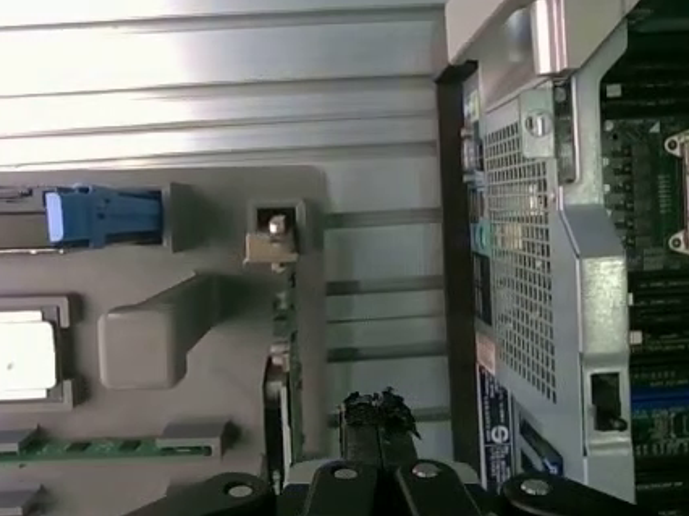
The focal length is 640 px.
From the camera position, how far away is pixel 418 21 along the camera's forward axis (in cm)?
36.6

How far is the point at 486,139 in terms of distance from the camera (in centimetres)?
31.5

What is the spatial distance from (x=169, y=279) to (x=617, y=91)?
0.270m

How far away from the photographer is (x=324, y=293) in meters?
0.376

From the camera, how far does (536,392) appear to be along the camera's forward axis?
0.867ft

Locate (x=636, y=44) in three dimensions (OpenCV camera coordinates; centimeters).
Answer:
(16.4, -12.0, 35.1)

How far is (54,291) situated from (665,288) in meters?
0.350

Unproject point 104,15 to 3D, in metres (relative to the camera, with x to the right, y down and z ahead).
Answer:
(-0.140, -0.141, 0.363)

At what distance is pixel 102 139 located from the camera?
0.369 meters

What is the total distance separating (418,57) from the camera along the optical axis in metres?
0.368

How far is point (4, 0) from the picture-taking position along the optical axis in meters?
0.361

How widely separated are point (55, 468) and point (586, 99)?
0.346 meters

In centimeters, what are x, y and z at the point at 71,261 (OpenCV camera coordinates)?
(-15.7, 0.2, 36.6)

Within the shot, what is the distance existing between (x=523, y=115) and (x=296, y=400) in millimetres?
173

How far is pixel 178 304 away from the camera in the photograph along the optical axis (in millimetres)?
248

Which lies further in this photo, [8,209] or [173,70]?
[173,70]

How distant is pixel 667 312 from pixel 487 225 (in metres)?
0.127

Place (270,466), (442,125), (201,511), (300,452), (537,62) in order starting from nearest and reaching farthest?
1. (201,511)
2. (537,62)
3. (270,466)
4. (300,452)
5. (442,125)

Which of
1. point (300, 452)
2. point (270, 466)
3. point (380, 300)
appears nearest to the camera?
point (270, 466)

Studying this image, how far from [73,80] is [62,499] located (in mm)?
245

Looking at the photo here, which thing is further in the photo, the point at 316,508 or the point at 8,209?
the point at 8,209

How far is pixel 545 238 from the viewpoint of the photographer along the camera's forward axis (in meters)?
0.240

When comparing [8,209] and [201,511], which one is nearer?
[201,511]
